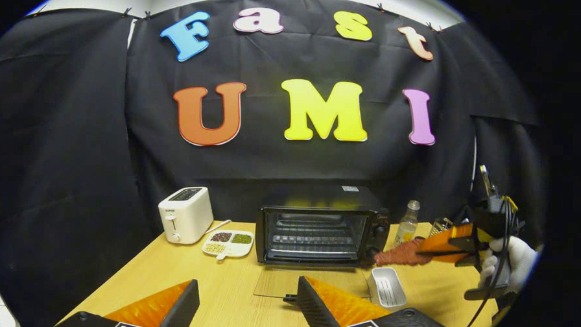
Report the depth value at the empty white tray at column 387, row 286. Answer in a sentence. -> The empty white tray at column 387, row 286 appears at a camera distance of 378 millimeters.
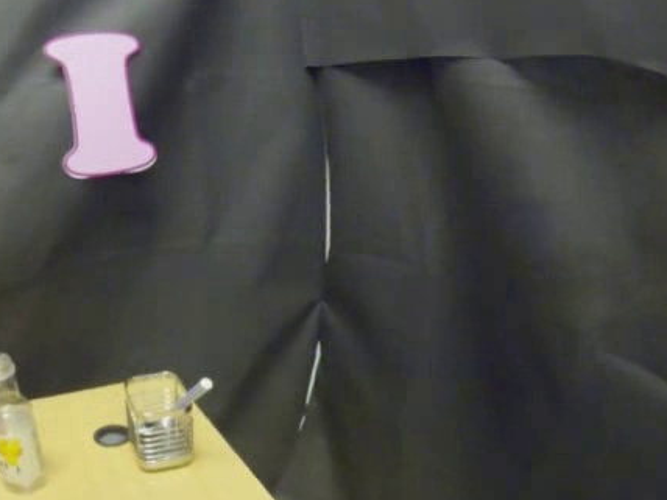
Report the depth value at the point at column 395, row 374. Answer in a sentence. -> The point at column 395, row 374 appears at a camera distance of 909 millimeters.
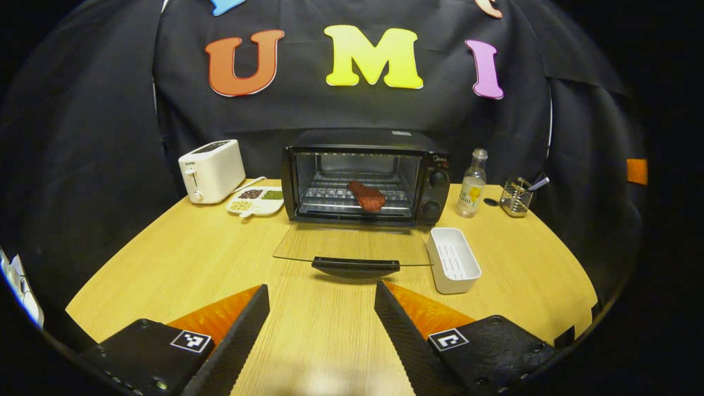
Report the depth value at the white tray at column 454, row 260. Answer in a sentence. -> The white tray at column 454, row 260 appears at a camera distance of 366 millimeters.
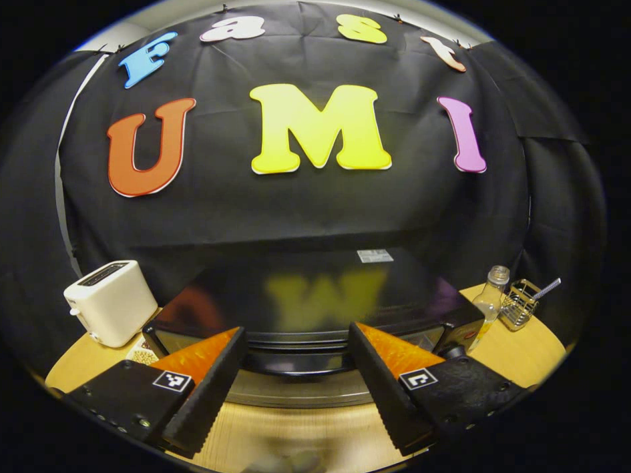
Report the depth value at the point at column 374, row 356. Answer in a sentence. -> The point at column 374, row 356 appears at a camera distance of 93 millimeters.
